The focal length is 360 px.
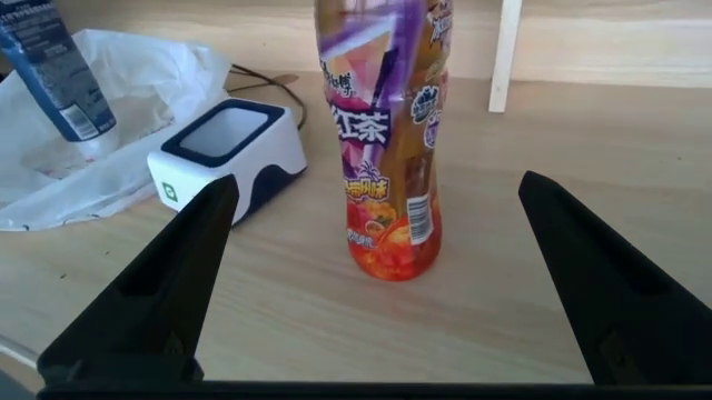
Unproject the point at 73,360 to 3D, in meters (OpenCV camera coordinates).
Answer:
(-0.048, 0.027, 0.062)

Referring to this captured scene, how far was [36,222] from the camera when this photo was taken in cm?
32.0

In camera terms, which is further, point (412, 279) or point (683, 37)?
point (683, 37)

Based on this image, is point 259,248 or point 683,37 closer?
point 259,248

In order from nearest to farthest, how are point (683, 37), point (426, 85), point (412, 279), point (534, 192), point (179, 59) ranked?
point (534, 192)
point (426, 85)
point (412, 279)
point (683, 37)
point (179, 59)

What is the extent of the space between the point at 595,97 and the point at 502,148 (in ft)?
0.527

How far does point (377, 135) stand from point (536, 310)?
0.148m

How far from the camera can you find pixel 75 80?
0.411 metres

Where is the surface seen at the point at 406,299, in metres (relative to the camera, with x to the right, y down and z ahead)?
(0.034, 0.066, 0.241)

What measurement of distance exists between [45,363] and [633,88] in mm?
553

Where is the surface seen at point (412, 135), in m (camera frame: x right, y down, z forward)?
(0.029, -0.032, 0.184)

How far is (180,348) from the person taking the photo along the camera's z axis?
0.081m

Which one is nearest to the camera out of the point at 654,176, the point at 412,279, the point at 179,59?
the point at 412,279

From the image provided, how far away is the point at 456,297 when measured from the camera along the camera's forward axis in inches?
9.35

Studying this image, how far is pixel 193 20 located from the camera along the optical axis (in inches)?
25.48

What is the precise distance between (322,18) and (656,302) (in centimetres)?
15.2

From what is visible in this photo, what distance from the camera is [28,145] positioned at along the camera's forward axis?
1.447 ft

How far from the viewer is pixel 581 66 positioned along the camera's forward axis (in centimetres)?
45.3

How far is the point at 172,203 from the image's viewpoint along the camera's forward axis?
33.3cm

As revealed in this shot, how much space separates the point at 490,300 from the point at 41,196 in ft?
1.263

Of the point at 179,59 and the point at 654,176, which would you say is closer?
the point at 654,176

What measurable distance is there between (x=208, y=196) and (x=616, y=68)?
1.675 feet

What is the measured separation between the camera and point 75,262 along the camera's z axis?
1.003 ft
